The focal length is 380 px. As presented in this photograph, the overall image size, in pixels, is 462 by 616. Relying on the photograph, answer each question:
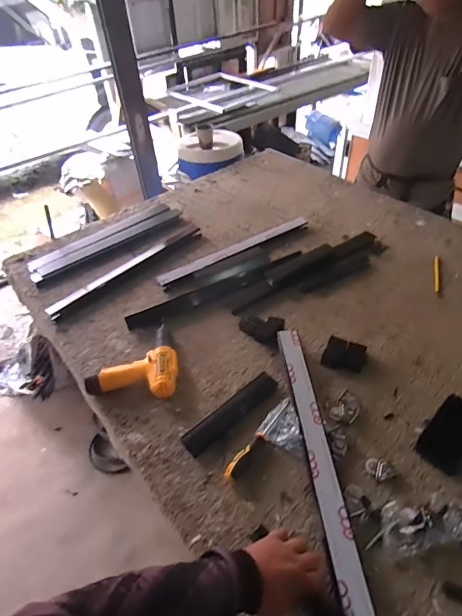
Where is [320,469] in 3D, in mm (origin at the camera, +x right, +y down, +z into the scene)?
(160, 288, 668)

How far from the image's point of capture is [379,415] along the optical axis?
77.5 cm

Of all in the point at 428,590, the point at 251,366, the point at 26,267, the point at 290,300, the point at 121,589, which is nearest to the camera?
the point at 121,589

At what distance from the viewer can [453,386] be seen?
0.808 metres

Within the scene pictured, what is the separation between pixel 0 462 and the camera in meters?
1.563

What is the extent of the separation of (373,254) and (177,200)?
75.5cm

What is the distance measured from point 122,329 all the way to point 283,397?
17.95 inches

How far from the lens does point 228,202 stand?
4.682ft

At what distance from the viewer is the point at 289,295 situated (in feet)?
3.412

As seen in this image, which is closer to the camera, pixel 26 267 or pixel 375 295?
pixel 375 295

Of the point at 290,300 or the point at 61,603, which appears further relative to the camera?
the point at 290,300

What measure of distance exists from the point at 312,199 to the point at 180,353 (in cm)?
83.3

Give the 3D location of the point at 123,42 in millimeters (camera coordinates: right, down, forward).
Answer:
(-409, -1010, 1428)

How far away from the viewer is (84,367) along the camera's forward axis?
0.895 m

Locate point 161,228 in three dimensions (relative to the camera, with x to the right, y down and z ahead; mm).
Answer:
(-246, -279, 1325)

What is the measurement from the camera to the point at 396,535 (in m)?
0.613

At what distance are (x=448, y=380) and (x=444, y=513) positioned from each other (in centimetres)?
30.0

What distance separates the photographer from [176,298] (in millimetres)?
1054

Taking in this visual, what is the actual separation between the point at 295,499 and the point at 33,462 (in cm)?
133.4

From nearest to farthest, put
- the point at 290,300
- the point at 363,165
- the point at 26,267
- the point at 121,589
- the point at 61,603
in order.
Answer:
1. the point at 61,603
2. the point at 121,589
3. the point at 290,300
4. the point at 26,267
5. the point at 363,165

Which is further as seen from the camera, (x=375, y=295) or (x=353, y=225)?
(x=353, y=225)

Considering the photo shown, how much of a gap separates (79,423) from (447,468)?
1436 mm

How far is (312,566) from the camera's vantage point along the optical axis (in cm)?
54.5
